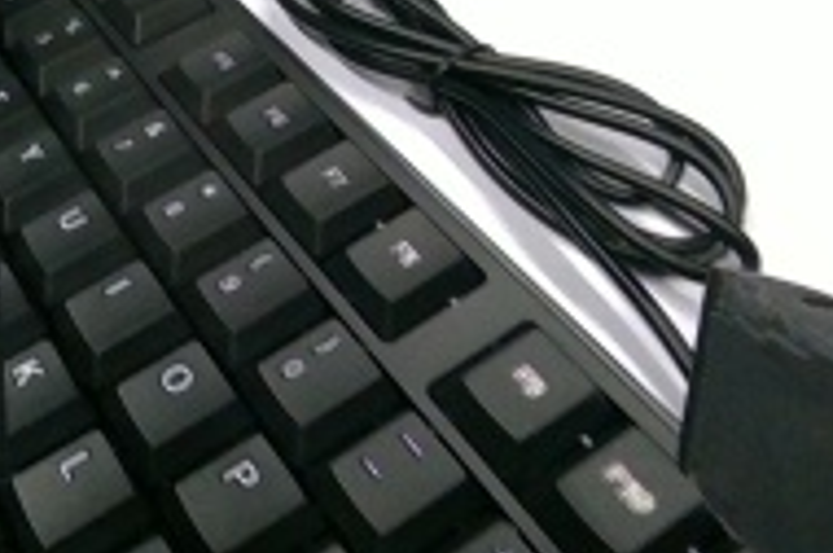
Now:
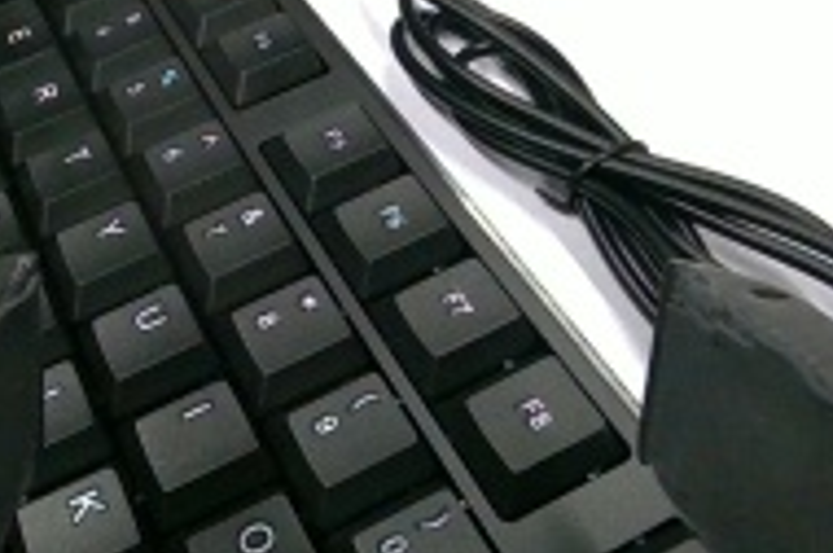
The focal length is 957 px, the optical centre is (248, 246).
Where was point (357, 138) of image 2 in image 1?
[241, 58]
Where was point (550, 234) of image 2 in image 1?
[423, 137]
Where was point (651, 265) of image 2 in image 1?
[510, 151]
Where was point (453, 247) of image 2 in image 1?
[330, 136]
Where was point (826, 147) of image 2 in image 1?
[648, 41]
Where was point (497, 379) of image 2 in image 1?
[372, 233]
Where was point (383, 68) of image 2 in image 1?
[267, 13]
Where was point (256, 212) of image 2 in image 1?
[158, 126]
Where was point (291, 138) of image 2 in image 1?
[184, 64]
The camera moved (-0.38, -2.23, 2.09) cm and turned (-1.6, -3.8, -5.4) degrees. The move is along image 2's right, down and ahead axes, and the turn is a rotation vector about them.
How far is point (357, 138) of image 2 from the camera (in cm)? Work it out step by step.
Match in image 1: (241, 58)
Lens distortion: small
Without the rotation = (241, 58) rotated by (1.6, 3.8, 5.4) degrees = (324, 33)
Disparity in y = 33 - 138 = -105 px
Pixels from centre = 33 - 246 = -213 px
Depth = (focal length * move down - pixels from centre * move ahead) / disparity = (957 * (-2.23) - (-213) * 2.09) / (-105) = (-2134.11 - (-445.17)) / (-105) = -1688.94 / (-105) = 16.1 cm
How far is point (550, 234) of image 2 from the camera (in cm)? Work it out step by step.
Match in image 1: (423, 137)
Lens distortion: small
Without the rotation = (423, 137) rotated by (1.6, 3.8, 5.4) degrees = (501, 128)
Disparity in y = 128 - 234 = -106 px
Pixels from centre = 128 - 246 = -118 px
Depth = (focal length * move down - pixels from centre * move ahead) / disparity = (957 * (-2.23) - (-118) * 2.09) / (-106) = (-2134.11 - (-246.62)) / (-106) = -1887.49 / (-106) = 17.8 cm
